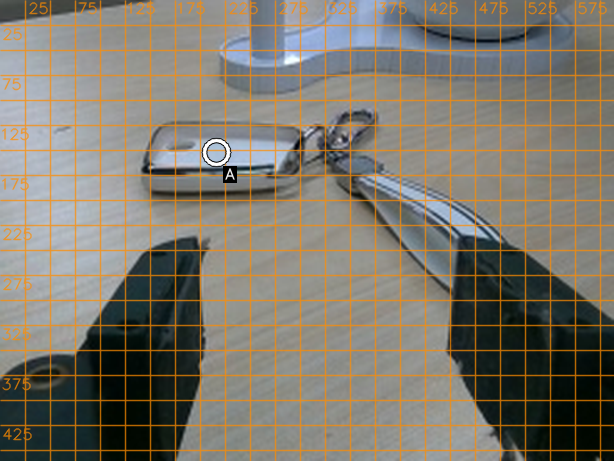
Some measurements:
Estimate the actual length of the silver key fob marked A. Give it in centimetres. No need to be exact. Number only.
7
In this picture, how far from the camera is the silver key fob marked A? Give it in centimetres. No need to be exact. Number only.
23
